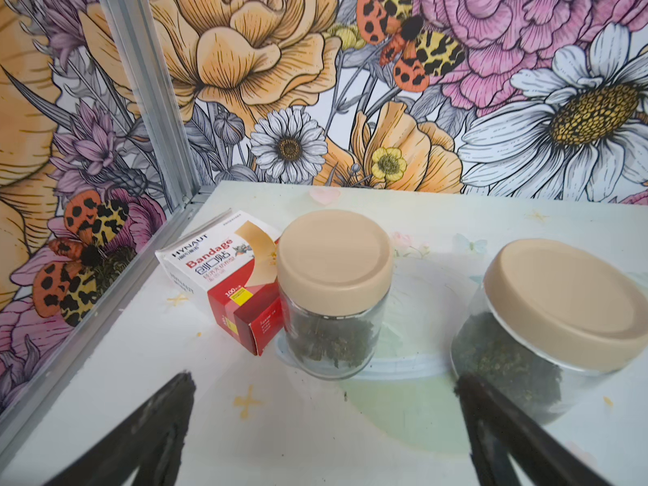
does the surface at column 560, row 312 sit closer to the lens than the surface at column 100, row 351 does yes
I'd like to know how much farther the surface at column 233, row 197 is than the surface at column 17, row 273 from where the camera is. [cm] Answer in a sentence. That's about 18.0 centimetres.
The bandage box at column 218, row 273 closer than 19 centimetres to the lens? no
